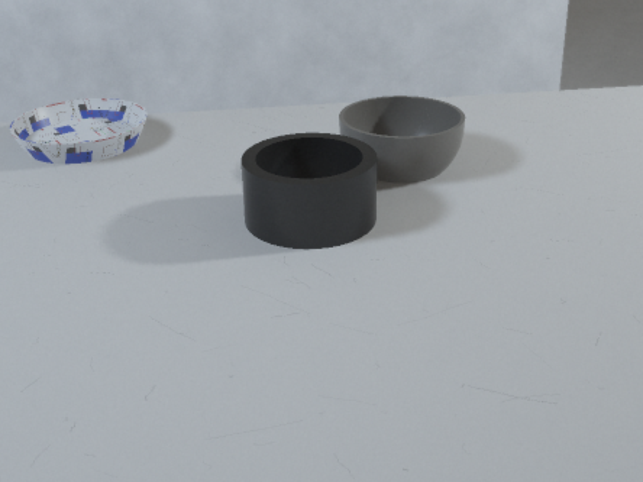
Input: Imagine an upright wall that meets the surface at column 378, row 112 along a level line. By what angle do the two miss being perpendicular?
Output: approximately 84°
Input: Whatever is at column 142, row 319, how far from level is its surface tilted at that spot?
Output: approximately 0°
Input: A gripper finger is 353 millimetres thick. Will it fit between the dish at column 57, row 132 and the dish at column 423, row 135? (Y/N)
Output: N
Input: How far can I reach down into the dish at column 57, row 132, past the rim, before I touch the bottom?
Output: approximately 17 millimetres
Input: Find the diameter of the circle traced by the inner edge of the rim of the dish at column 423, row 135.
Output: approximately 95 millimetres
